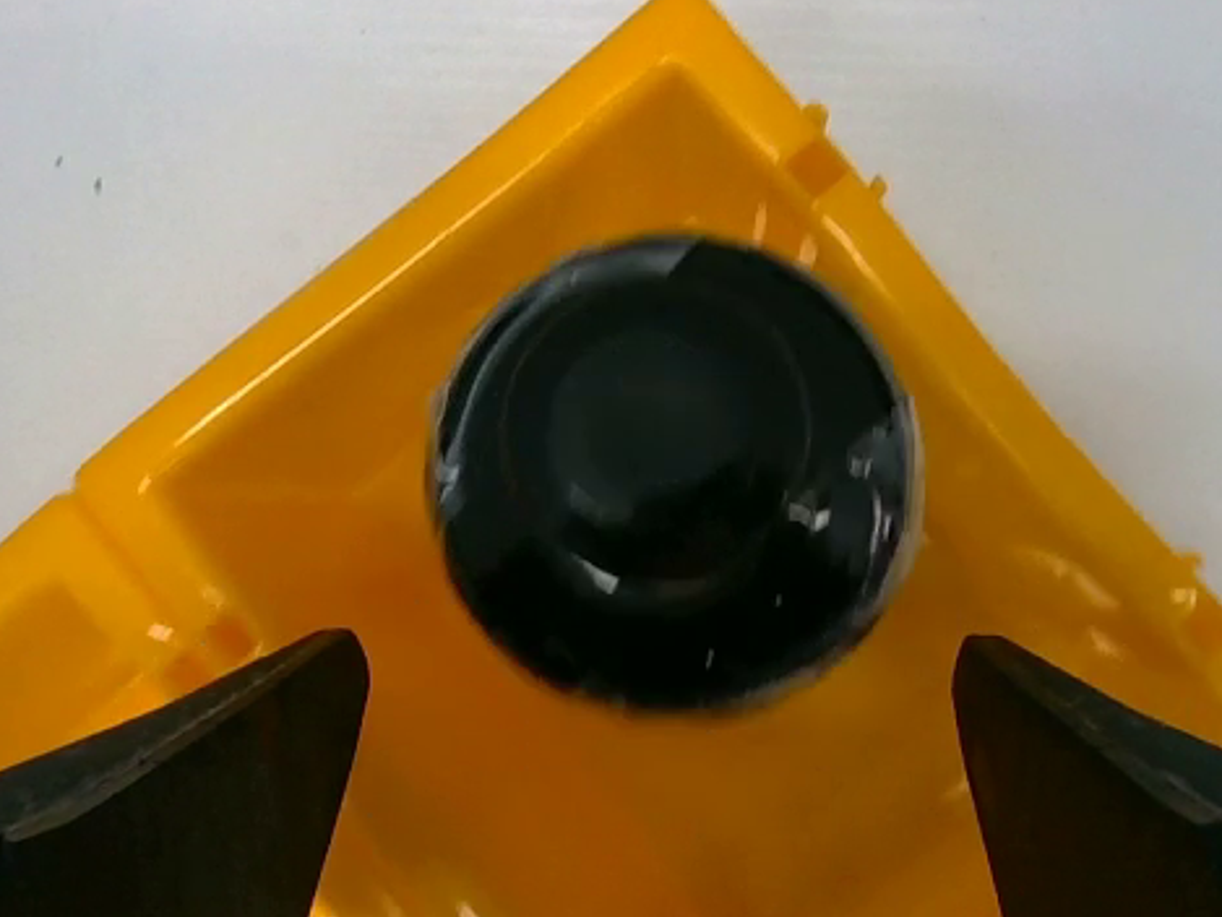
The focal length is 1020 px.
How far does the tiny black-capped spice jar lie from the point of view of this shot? Relative to the camera, the tiny black-capped spice jar sits at a depth of 109 millimeters.
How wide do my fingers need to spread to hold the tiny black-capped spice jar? In reality, the tiny black-capped spice jar is 55 millimeters wide.
